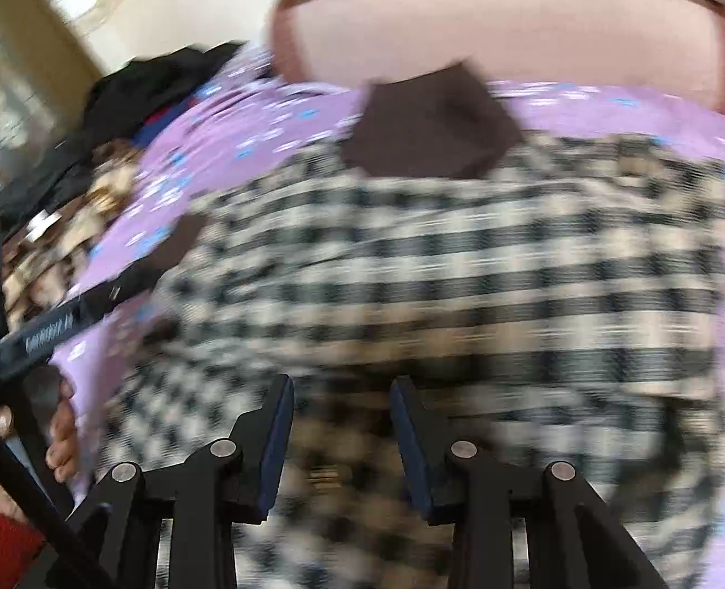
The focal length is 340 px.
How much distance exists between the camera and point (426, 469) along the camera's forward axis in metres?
0.073

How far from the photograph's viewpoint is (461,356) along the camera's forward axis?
146mm

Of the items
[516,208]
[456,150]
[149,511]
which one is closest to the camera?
[149,511]

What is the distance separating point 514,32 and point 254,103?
16.90 inches

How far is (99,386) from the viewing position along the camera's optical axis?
245 mm

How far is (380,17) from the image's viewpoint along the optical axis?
360 millimetres

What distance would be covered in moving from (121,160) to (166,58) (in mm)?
333

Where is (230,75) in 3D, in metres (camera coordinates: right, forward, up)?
(-0.260, 0.543, 0.444)

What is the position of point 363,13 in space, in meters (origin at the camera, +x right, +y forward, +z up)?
(0.009, 0.364, 0.404)

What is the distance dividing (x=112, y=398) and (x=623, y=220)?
1.282ft

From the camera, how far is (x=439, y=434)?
3.31 inches

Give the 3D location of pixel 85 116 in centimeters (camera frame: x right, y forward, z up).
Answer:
(-65.2, 52.0, 43.2)

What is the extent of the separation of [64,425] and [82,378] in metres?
0.123

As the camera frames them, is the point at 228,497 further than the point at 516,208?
No

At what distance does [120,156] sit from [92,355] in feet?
1.503

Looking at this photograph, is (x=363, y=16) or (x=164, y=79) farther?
(x=164, y=79)

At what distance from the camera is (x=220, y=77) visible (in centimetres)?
56.8

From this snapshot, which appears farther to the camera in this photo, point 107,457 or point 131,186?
point 131,186

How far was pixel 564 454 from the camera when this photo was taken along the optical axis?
10.2cm

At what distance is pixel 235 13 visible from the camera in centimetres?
61.3

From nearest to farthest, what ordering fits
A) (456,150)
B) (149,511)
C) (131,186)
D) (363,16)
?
(149,511)
(456,150)
(363,16)
(131,186)

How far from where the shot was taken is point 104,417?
221 mm

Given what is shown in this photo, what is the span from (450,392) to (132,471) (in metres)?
0.124
